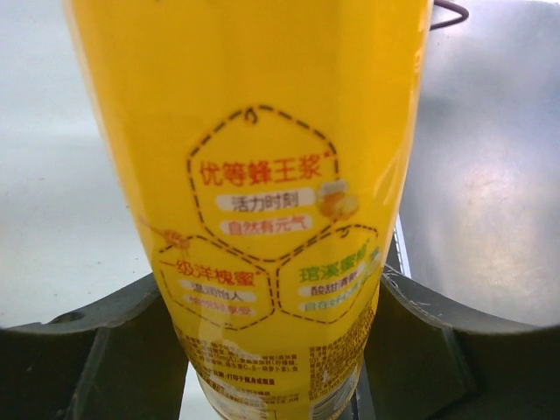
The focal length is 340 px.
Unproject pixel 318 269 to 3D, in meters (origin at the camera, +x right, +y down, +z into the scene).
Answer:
(0.006, 0.010, 0.061)

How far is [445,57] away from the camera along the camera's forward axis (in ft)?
1.641

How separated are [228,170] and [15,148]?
1.372 ft

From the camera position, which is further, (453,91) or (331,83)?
(453,91)

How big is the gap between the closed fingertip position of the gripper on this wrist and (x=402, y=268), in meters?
0.223

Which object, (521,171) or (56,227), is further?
(521,171)

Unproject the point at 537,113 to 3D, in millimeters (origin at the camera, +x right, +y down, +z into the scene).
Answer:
(348, -136, 463)

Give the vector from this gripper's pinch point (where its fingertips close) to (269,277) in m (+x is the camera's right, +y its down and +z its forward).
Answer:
(-0.001, -0.006, -0.088)

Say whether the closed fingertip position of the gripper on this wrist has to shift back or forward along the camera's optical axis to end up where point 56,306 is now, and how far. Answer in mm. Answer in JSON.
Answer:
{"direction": "forward", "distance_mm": 141}

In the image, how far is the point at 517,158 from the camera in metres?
0.420

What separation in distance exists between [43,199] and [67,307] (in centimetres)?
11.6

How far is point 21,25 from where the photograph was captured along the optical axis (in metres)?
0.445

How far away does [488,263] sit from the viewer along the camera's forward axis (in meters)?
0.348

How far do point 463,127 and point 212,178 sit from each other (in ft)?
1.534

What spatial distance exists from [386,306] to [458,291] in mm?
278

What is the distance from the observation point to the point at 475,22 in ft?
1.808

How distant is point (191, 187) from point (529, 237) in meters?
0.425

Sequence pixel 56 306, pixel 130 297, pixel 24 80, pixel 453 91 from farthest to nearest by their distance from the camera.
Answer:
1. pixel 453 91
2. pixel 24 80
3. pixel 56 306
4. pixel 130 297

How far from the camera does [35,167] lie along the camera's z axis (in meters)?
0.350

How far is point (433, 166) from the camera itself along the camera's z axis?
1.315ft

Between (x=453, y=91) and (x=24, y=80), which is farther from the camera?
(x=453, y=91)

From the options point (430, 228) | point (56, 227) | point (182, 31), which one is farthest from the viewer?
point (430, 228)

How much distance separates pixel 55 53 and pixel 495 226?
0.566 metres

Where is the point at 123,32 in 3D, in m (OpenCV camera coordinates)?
(-0.020, -0.023, 0.043)

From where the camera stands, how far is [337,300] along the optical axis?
0.217ft

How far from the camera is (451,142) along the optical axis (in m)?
0.422

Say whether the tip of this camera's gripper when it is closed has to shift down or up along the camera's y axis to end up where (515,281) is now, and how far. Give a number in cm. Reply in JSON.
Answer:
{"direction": "down", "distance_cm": 5.1}
